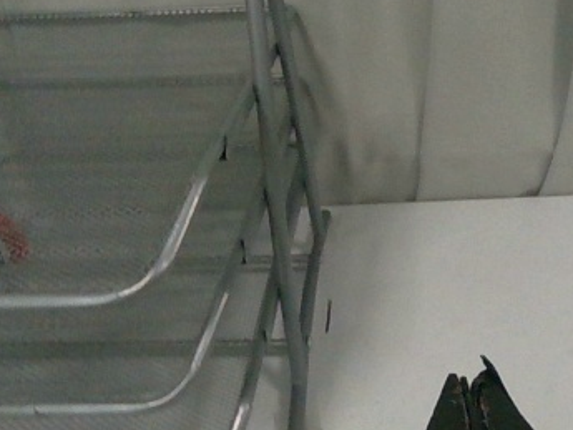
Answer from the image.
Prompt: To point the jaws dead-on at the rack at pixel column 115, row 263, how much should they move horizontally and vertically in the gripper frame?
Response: left 12.4 centimetres; down 7.9 centimetres

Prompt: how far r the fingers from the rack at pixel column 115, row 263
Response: roughly 21.8 centimetres

